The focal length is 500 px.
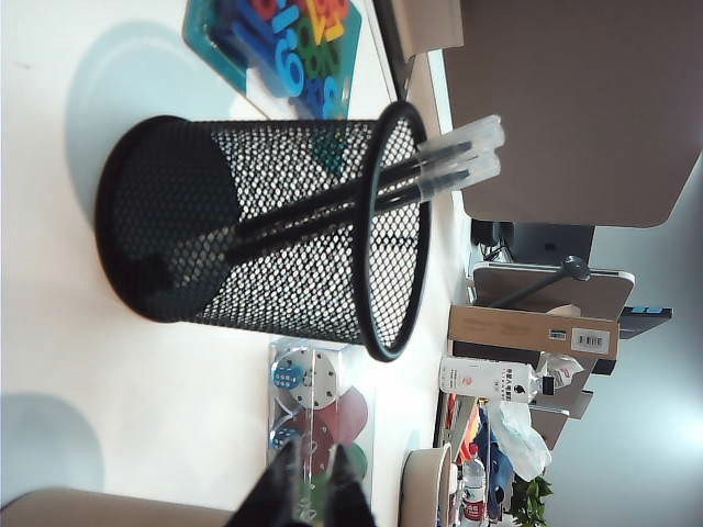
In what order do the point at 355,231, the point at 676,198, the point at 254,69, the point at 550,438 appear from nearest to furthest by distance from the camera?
the point at 355,231, the point at 254,69, the point at 676,198, the point at 550,438

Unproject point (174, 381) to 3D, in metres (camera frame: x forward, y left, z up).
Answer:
(0.211, 0.079, -0.049)

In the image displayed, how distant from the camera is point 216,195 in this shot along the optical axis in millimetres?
162

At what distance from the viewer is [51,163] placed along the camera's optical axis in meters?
0.151

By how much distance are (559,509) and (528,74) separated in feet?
13.865

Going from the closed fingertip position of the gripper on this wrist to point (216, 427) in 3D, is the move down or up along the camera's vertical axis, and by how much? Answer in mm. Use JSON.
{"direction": "down", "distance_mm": 41}

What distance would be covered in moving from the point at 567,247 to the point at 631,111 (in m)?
0.874

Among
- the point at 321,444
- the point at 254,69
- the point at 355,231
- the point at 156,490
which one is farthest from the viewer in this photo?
the point at 321,444

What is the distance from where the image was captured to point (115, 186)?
16.7 cm

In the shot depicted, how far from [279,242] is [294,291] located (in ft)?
0.055

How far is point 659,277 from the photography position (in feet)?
13.658

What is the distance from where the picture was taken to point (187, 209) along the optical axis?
0.164 meters

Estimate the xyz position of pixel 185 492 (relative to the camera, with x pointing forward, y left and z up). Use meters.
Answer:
(0.223, 0.078, -0.102)

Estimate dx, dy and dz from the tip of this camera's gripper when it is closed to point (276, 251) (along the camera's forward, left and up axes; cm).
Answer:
(6.2, 1.7, 4.2)

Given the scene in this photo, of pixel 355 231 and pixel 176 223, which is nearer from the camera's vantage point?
pixel 355 231

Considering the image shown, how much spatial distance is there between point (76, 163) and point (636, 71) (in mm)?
598

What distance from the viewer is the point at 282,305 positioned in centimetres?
16.4

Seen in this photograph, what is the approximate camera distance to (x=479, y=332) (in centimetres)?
95.1

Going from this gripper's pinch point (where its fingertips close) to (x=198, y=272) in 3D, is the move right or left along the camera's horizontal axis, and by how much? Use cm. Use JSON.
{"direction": "left", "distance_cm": 4.6}

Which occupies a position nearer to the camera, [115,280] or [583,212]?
[115,280]

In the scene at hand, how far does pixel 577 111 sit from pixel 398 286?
1.760ft

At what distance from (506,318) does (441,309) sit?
0.157m

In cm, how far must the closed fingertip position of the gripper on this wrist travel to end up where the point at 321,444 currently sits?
20.5

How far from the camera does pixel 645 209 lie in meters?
0.781

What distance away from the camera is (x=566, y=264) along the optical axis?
90.9 centimetres

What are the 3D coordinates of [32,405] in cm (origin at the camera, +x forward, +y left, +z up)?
(15.0, 9.9, -4.2)

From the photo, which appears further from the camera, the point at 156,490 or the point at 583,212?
the point at 583,212
